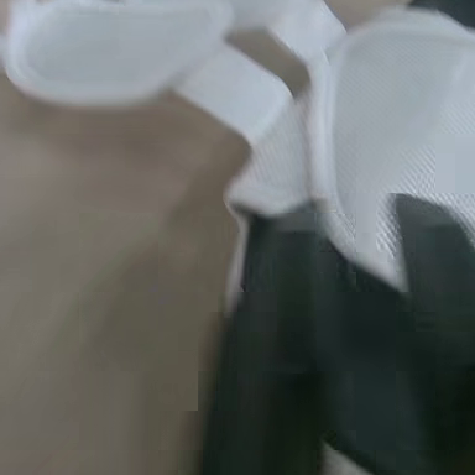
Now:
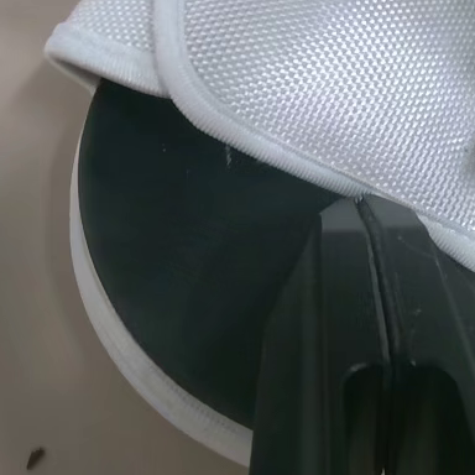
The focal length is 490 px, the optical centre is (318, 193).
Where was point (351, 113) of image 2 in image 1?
hidden
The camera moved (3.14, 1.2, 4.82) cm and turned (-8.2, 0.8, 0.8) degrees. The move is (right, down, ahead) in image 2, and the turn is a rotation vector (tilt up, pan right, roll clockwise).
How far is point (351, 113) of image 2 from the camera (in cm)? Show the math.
Match in image 1: hidden, so can't triangulate
Depth ≈ 10.0 cm
